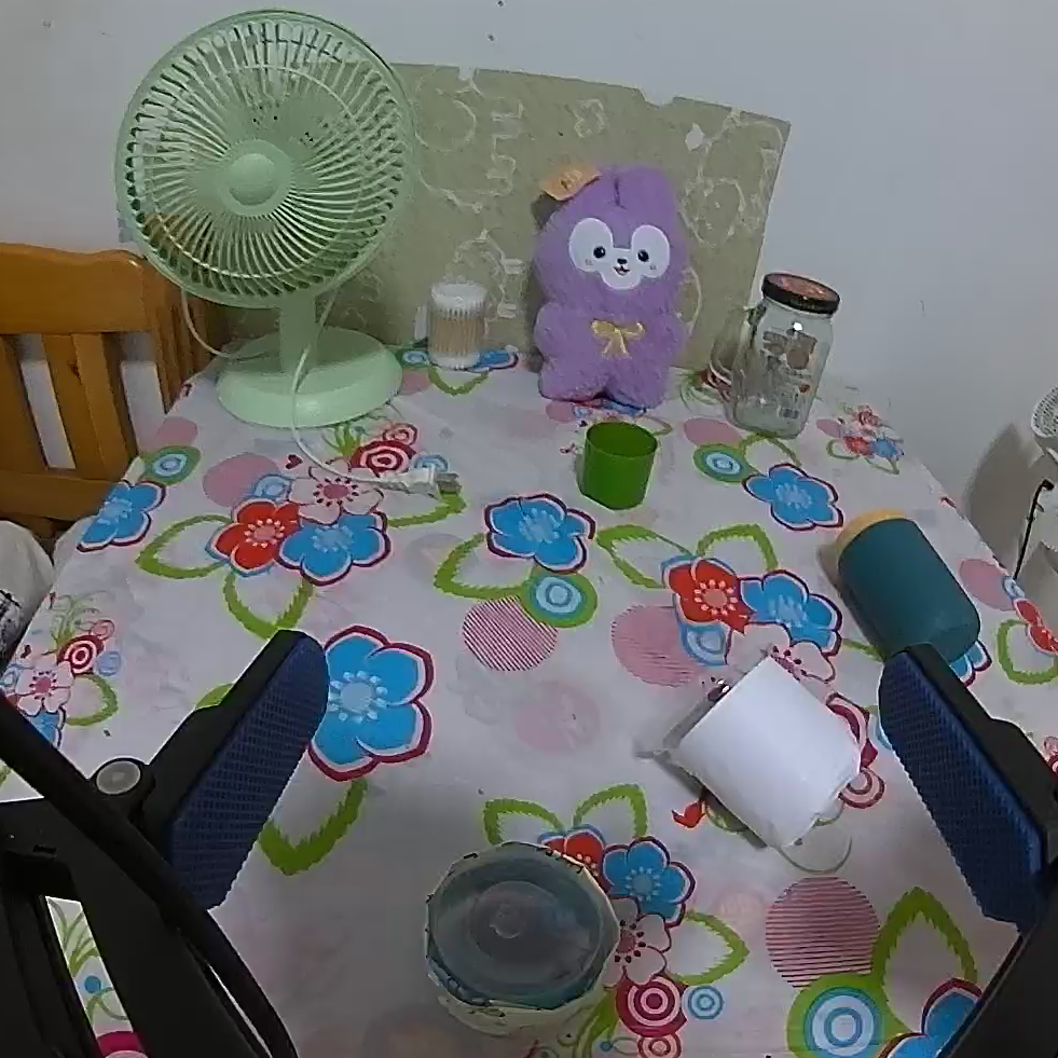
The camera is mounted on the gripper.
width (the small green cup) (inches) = 2.0
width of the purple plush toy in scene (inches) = 5.0
